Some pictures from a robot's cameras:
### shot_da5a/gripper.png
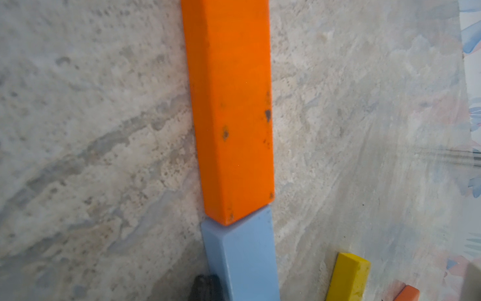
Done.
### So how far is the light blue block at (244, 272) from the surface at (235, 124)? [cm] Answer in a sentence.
The actual distance between the light blue block at (244, 272) and the surface at (235, 124) is close to 5.7 cm.

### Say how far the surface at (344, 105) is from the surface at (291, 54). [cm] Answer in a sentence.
The actual distance between the surface at (344, 105) and the surface at (291, 54) is close to 6.4 cm.

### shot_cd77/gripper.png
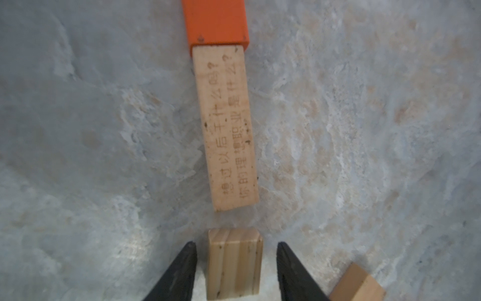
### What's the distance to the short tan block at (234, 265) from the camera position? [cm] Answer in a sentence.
The range from the camera to the short tan block at (234, 265) is 9.0 cm.

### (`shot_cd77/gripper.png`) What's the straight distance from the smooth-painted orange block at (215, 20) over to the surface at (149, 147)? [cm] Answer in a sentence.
The segment joining the smooth-painted orange block at (215, 20) and the surface at (149, 147) has a length of 6.5 cm.

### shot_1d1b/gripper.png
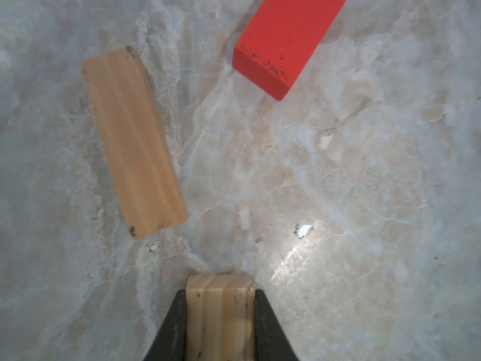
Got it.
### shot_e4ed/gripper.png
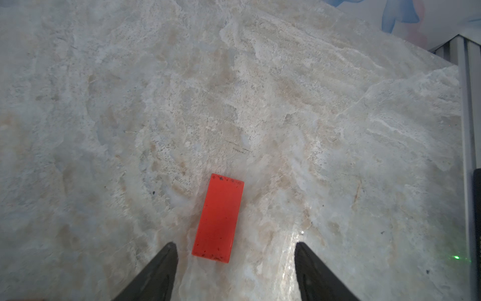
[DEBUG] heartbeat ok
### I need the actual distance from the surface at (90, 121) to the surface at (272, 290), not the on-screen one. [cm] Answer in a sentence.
Measured in 3D, the distance from the surface at (90, 121) to the surface at (272, 290) is 21.6 cm.

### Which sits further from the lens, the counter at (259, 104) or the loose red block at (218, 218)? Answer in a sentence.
Of the loose red block at (218, 218) and the counter at (259, 104), the camera is farther from the counter.

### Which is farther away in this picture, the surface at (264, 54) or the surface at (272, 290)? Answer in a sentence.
Of the surface at (264, 54) and the surface at (272, 290), the camera is farther from the surface at (264, 54).

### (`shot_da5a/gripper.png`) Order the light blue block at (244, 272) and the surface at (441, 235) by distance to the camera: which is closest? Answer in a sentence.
Measured from the camera, the closer of the light blue block at (244, 272) and the surface at (441, 235) is the light blue block at (244, 272).

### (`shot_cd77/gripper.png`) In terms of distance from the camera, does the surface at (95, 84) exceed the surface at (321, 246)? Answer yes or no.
no

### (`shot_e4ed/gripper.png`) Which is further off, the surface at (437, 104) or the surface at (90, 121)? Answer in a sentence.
Looking at the surface at (437, 104) and the surface at (90, 121), the one further back is the surface at (437, 104).

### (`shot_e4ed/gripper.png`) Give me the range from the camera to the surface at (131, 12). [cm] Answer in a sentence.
In camera coordinates, the surface at (131, 12) has a depth of 19.5 cm.

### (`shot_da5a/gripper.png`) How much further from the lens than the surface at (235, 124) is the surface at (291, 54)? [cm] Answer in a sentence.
The additional distance from the camera to the surface at (291, 54), beyond the surface at (235, 124), is 4.0 cm.

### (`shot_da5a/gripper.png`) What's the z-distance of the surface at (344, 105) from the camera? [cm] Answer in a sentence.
In camera coordinates, the surface at (344, 105) has a depth of 16.1 cm.

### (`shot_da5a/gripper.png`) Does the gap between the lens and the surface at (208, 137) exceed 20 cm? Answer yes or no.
no

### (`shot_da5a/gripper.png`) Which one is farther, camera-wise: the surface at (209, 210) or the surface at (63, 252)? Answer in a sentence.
Between the surface at (209, 210) and the surface at (63, 252), the more distant from the lens is the surface at (209, 210).

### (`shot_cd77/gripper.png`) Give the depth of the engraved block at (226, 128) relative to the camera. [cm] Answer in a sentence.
The estimated depth of the engraved block at (226, 128) from the camera is 8.3 cm.

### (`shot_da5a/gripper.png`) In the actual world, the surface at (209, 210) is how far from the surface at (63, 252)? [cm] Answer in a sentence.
From the surface at (209, 210) to the surface at (63, 252) it is 5.0 cm.

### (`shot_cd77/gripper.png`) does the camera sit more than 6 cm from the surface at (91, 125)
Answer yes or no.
yes

